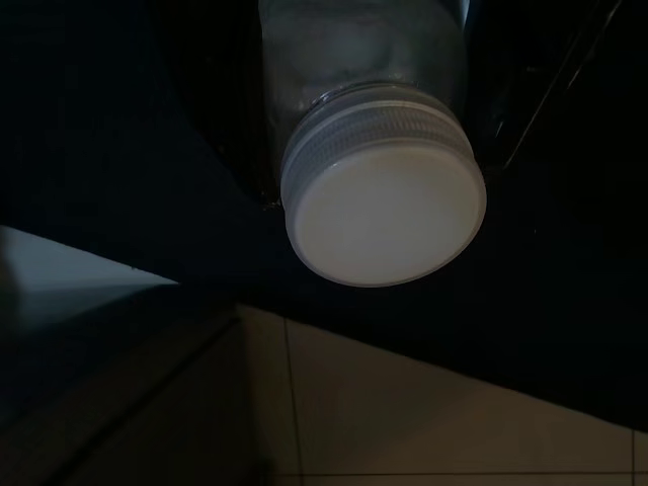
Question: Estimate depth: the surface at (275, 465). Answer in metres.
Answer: 0.795 m

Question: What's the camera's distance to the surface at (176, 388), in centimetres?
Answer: 45.6 cm

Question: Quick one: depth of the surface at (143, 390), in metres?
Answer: 0.403 m

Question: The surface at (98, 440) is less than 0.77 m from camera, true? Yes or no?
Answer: yes

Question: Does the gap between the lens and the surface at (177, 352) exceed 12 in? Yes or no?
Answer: yes

